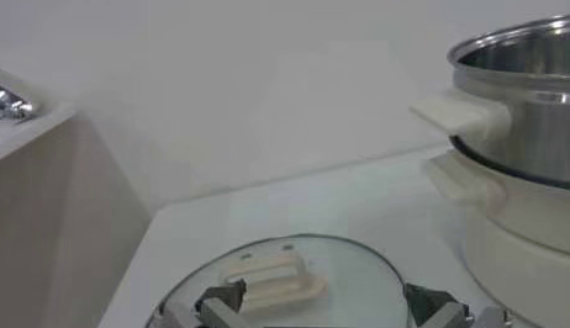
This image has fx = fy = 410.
Report the point-to-point distance between the cover seen at x=321, y=264 and the point at x=354, y=105. A rough figure will do.
Answer:
0.31 m
Need depth of the cover seen at x=321, y=264 from the camera. A rough figure will do.
Answer:
0.48 m
If I'm looking through this camera, how far away is the point at x=446, y=226? A rough figure will do.
Answer:
0.49 m
Find the distance between the point at x=354, y=105 and the camera. A rough figure will do.
Answer:
0.69 m
Let me know the depth of the point at x=257, y=164. A rough figure will do.
Answer:
0.72 m
Range to the point at x=480, y=269? A rough figure will do.
Answer:
0.37 m
How far do you reckon the point at x=470, y=275 is from the point at x=204, y=1? A rough figure will do.
Answer:
0.52 m
What's farther from the viewpoint: the point at x=177, y=72 or the point at x=470, y=275?
Answer:
the point at x=177, y=72
